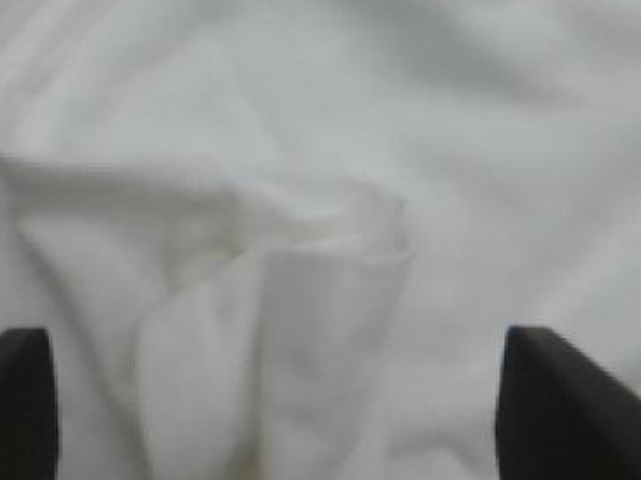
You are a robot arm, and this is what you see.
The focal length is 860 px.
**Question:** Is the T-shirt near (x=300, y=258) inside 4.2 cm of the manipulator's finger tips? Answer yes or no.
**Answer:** No

